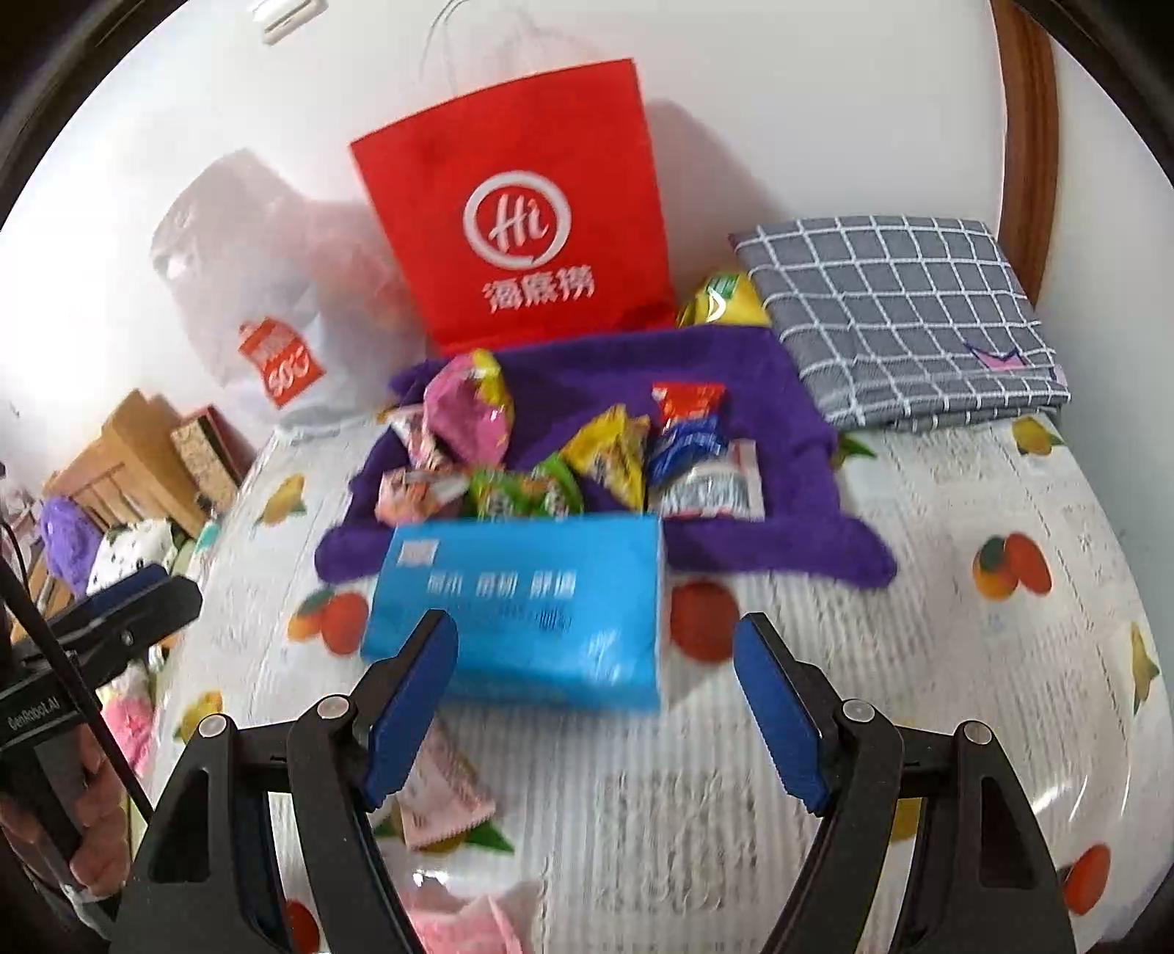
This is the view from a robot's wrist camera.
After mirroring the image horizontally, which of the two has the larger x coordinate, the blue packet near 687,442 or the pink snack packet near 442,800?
the pink snack packet
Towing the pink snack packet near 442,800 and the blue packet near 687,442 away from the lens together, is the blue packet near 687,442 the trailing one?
no
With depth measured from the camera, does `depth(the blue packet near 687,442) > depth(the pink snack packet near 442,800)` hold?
yes
